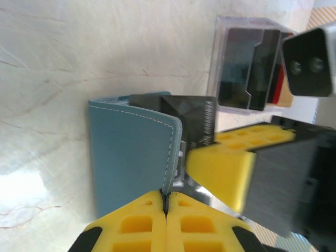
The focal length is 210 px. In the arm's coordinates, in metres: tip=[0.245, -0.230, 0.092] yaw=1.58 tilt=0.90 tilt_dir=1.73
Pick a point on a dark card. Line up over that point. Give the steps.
Dark card: pixel (195, 120)
Where the gripper would land: (77, 155)
Offset right in the picture ≈ 0.044 m
Offset up in the picture ≈ 0.027 m
Picture right, in the arm's axes = (cos(yaw), sin(yaw)) = (cos(1.58), sin(1.58)) = (-0.009, 1.000)
Picture up, in the arm's axes = (-sin(yaw), cos(yaw)) = (-1.000, -0.009)
Move = offset right · picture right + offset up · picture up = 0.044 · (-0.009, 1.000) + 0.027 · (-1.000, -0.009) = (-0.027, 0.044) m
Target = tip + move = (0.245, -0.230) + (-0.027, 0.044) = (0.218, -0.186) m
Distance to move = √((-0.027)² + 0.044²) = 0.052 m
Lined up before the move (within 0.02 m)? 0.052 ≥ 0.02, so no
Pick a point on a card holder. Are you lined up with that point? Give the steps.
Card holder: pixel (131, 155)
Where the gripper would land: (77, 155)
Offset right in the picture ≈ 0.009 m
Offset up in the picture ≈ 0.011 m
Picture right, in the arm's axes = (cos(yaw), sin(yaw)) = (cos(1.58), sin(1.58)) = (-0.009, 1.000)
Picture up, in the arm's axes = (-sin(yaw), cos(yaw)) = (-1.000, -0.009)
Move = offset right · picture right + offset up · picture up = 0.009 · (-0.009, 1.000) + 0.011 · (-1.000, -0.009) = (-0.011, 0.009) m
Target = tip + move = (0.245, -0.230) + (-0.011, 0.009) = (0.234, -0.221) m
Distance to move = √((-0.011)² + 0.009²) = 0.014 m
Lined up (within 0.02 m)? 0.014 < 0.02, so yes
